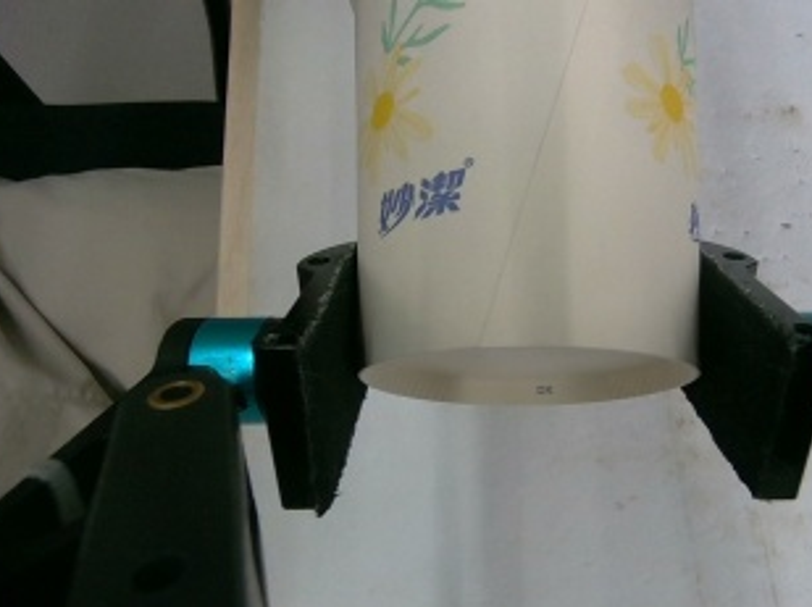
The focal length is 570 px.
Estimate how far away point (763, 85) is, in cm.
22.9
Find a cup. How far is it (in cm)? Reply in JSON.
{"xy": [524, 198], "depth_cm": 6.9}
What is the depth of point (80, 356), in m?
0.33
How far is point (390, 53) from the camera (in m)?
0.08
